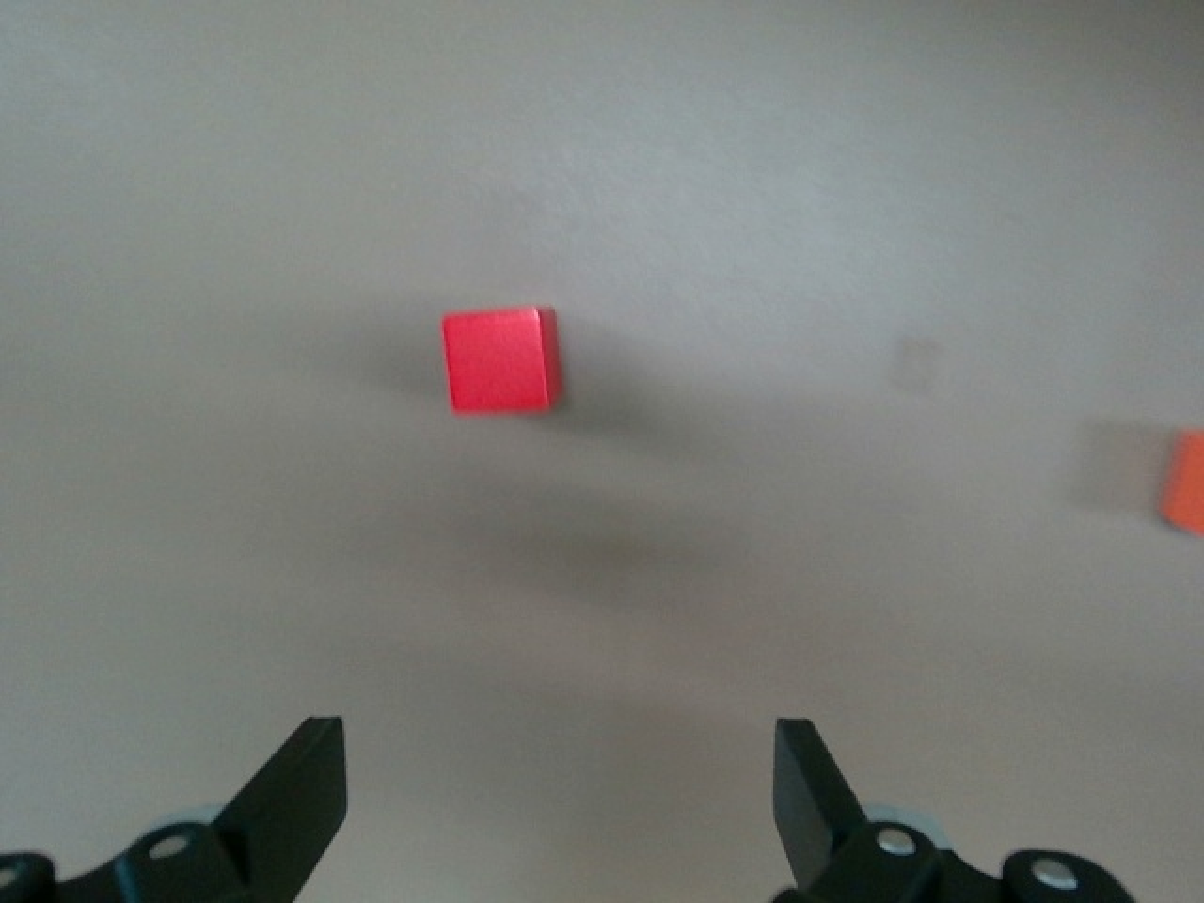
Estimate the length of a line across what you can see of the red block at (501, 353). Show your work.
Real size ≈ 4.7 cm
Edge pixels: (498, 311), (506, 410)
Size in pixels = √((506 − 498)² + (410 − 311)²) = 99 px
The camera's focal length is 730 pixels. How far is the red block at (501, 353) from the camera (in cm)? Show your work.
Distance from the camera = focal length × real size ÷ size in pixels = 730 × 4.7 ÷ 99 = 34.7 cm
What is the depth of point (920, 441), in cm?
39.1
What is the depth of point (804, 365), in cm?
38.4
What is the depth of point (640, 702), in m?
0.442
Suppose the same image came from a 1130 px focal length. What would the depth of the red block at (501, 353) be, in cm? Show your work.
Distance from the camera = focal length × real size ÷ size in pixels = 1130 × 4.7 ÷ 99 = 53.6 cm
